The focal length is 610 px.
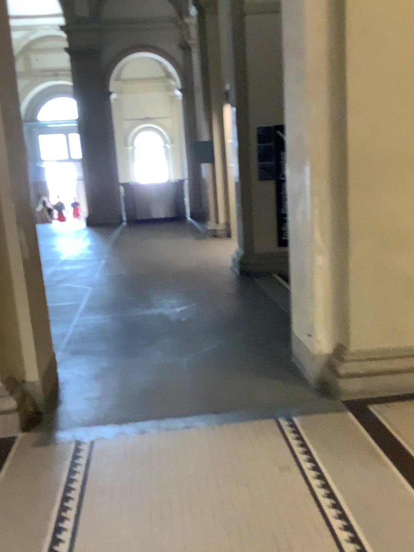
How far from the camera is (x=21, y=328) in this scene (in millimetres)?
3692

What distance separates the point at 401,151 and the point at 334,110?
47cm

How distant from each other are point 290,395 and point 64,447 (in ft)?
4.72

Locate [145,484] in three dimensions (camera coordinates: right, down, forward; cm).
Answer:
(-29, 99, 287)

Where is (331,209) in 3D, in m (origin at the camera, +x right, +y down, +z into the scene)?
(0.76, -0.40, 3.72)

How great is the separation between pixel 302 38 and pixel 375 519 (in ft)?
8.58

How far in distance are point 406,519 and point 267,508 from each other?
0.57 metres

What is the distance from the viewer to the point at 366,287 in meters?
3.62

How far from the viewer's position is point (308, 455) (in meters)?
3.02

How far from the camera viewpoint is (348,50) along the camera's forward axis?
11.2 ft

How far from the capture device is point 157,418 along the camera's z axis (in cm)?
366

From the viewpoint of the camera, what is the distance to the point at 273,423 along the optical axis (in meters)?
3.45

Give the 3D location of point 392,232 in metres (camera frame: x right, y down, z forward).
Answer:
(1.09, -0.25, 3.58)

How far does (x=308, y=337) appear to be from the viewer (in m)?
4.03

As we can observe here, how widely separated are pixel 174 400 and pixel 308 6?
98.2 inches

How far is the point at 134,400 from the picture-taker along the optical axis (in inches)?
156

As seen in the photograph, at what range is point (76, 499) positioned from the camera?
280 cm
